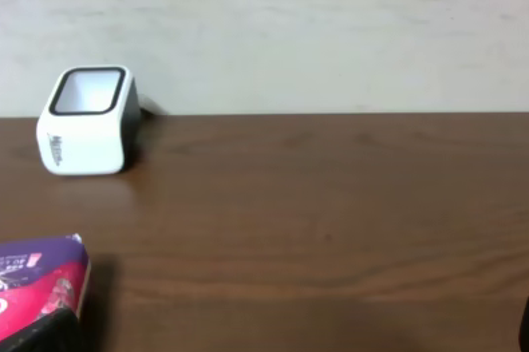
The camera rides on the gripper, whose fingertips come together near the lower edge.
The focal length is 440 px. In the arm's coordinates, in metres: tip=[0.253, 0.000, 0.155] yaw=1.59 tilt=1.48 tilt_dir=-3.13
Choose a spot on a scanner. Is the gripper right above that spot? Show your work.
Scanner: pixel (89, 121)
Where the gripper would land: below the picture
Error right in the picture ≈ -0.207 m
Error up in the picture ≈ 0.346 m
Picture right, in the arm's axes = (cos(yaw), sin(yaw)) = (cos(1.59), sin(1.59)) = (-0.019, 1.000)
Picture up, in the arm's axes = (-sin(yaw), cos(yaw)) = (-1.000, -0.019)
Move = error right * picture right + error up * picture up = -0.207 * (-0.019, 1.000) + 0.346 * (-1.000, -0.019) = (-0.342, -0.214) m
New position = tip + move = (0.253, 0.000) + (-0.342, -0.214) = (-0.089, -0.214) m
Length of the move = sqrt((-0.342)^2 + (-0.214)^2) = 0.403 m
Lined up (within 0.02 m)? 0.403 >= 0.02, so no
